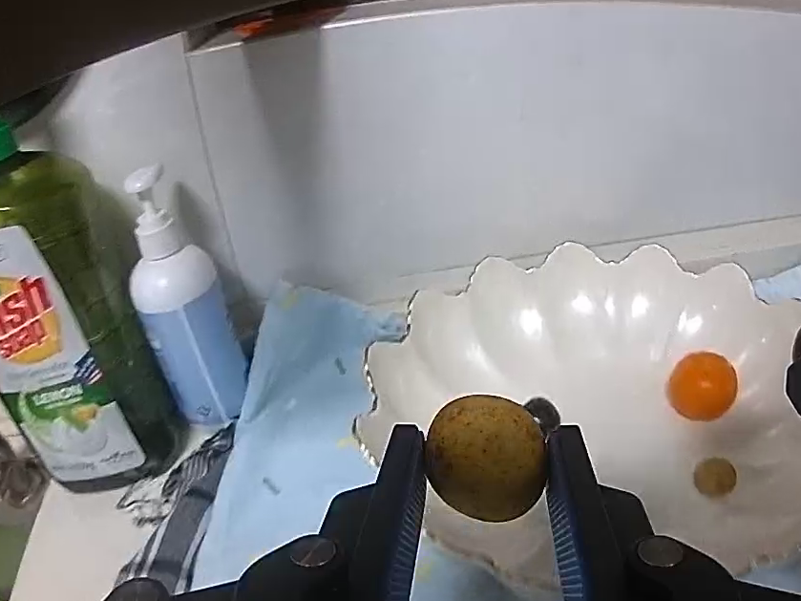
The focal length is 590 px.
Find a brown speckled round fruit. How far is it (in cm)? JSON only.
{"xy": [485, 470], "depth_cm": 11.0}
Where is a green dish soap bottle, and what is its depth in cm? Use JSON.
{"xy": [44, 332], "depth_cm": 26.2}
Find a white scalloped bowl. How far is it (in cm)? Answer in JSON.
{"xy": [588, 303], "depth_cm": 41.9}
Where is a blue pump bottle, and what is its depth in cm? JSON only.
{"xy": [184, 312], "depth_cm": 32.2}
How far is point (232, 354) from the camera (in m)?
0.36
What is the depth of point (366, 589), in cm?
7.0
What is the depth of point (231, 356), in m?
0.36
